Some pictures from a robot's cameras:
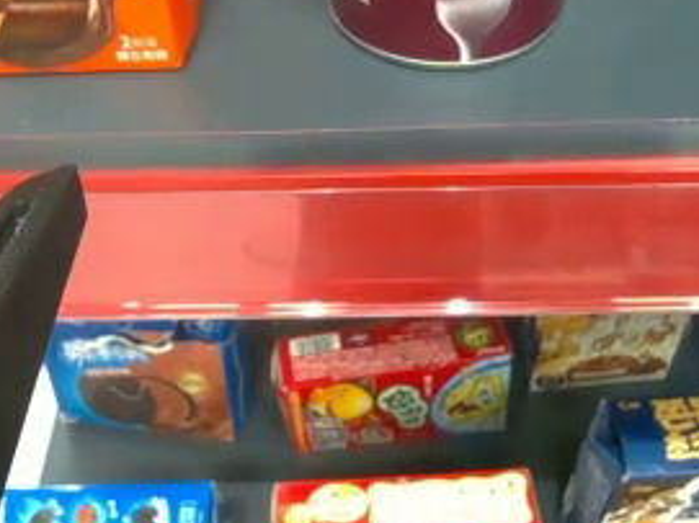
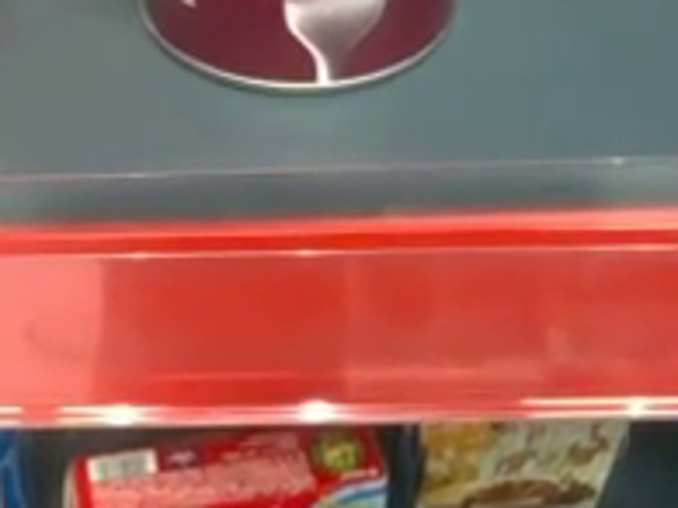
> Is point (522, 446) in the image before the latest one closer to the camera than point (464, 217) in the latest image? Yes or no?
no
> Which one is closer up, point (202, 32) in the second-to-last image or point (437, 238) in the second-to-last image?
point (437, 238) in the second-to-last image
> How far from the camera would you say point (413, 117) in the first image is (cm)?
21.3 centimeters
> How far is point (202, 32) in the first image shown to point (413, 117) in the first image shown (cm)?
6.9 centimeters
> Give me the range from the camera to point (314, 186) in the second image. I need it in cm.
21.7 centimeters
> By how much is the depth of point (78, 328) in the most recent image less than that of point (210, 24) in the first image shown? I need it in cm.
3.6 centimeters
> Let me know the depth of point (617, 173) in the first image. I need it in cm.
20.5 centimeters
